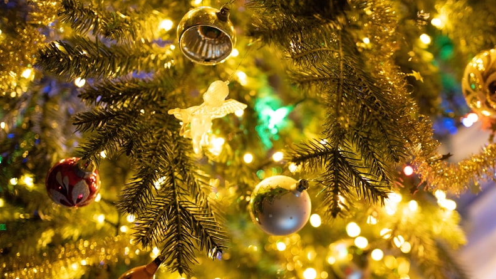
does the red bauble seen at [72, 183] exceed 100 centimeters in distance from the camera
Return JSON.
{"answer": false}
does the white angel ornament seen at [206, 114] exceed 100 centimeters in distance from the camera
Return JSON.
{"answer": false}
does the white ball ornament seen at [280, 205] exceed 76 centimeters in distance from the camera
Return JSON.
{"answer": false}
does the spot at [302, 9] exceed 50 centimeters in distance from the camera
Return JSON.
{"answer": true}
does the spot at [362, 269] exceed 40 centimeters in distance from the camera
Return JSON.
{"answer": true}
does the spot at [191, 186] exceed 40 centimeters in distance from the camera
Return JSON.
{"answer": true}
